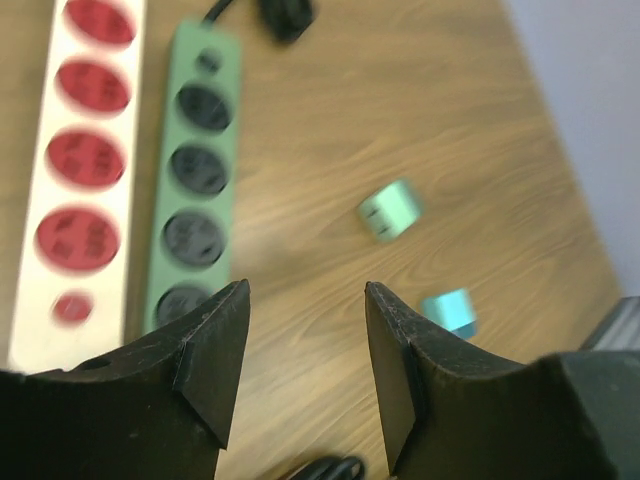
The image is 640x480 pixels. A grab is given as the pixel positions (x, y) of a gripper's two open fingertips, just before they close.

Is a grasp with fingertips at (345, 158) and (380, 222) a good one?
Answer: No

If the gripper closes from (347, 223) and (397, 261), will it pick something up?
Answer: No

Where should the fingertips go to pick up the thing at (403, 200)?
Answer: [[380, 170], [382, 258]]

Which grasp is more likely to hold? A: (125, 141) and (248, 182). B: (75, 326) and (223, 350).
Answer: A

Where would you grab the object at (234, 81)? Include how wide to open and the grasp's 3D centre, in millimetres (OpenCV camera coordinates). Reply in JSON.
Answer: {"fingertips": [[135, 160], [238, 184]], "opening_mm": 68, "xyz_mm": [-89, -49, 262]}

